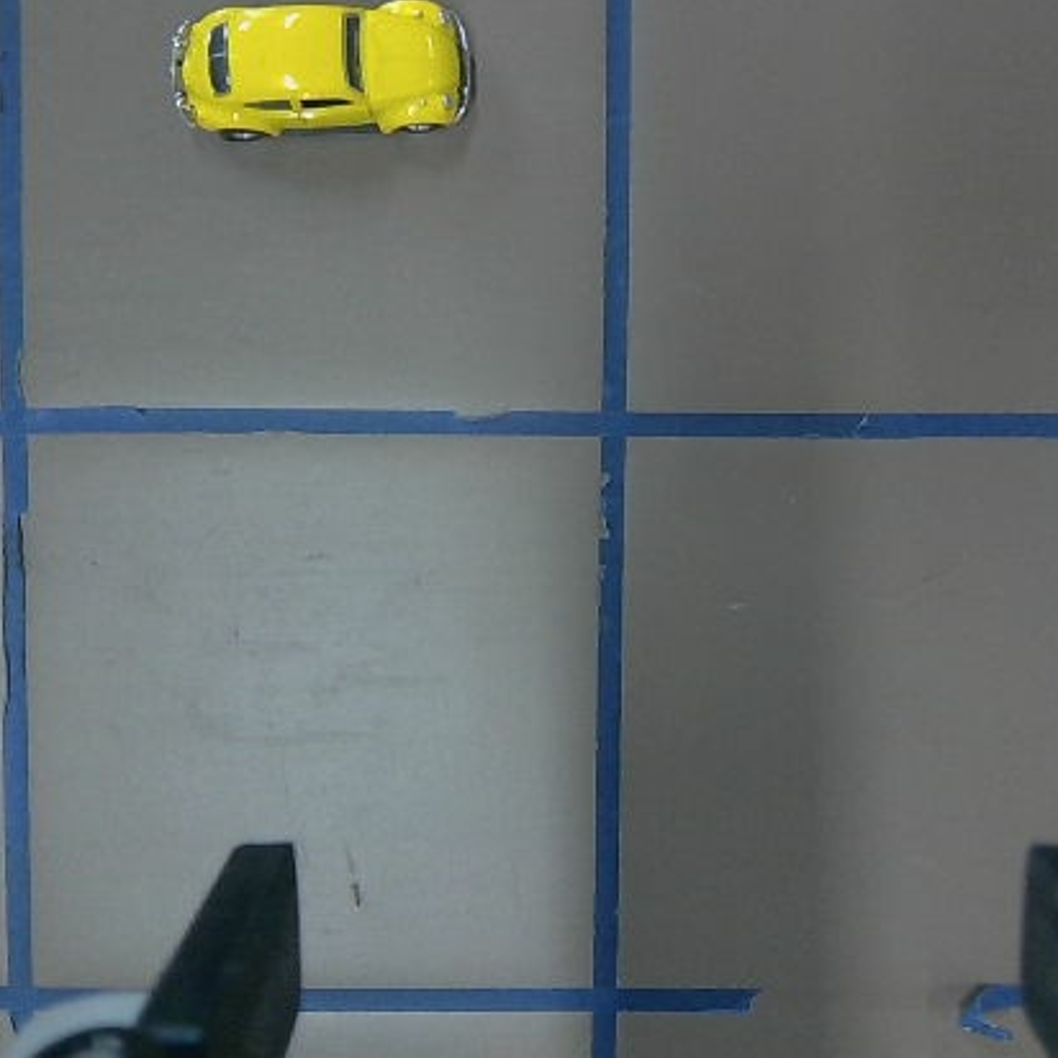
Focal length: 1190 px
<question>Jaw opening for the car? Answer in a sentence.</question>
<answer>It measures about 4.4 centimetres.</answer>
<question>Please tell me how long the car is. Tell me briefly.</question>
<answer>Around 11.4 centimetres, longest side.</answer>
